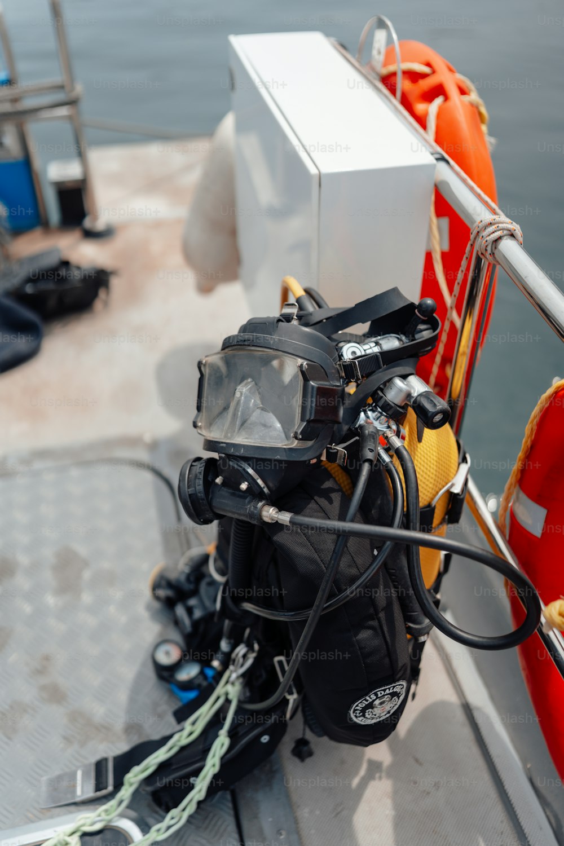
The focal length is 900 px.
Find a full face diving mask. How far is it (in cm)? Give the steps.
Location: (303, 395)
Edge pixels: (179, 489), (432, 306)
Apparent span = sqrt((432 - 179)^2 + (489 - 306)^2) = 312 px
Real span: about 41.1 cm
Distance = focal length * real span / apparent span = 900 * 41.1 / 312 = 118.6 cm
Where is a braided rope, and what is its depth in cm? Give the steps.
Location: (433, 218)
Edge pixels: (432, 101), (457, 328)
Apparent span = sqrt((457 - 432)^2 + (328 - 101)^2) = 228 px
Real span: about 36.8 cm
Distance = focal length * real span / apparent span = 900 * 36.8 / 228 = 145.3 cm
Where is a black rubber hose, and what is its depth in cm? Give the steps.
Location: (421, 589)
Edge pixels: (292, 514), (538, 626)
Apparent span = sqrt((538 - 292)^2 + (626 - 514)^2) = 270 px
Real span: about 32.2 cm
Distance = focal length * real span / apparent span = 900 * 32.2 / 270 = 107.3 cm
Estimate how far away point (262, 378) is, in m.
1.176
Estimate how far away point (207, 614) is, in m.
1.617
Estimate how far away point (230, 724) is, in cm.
140.7
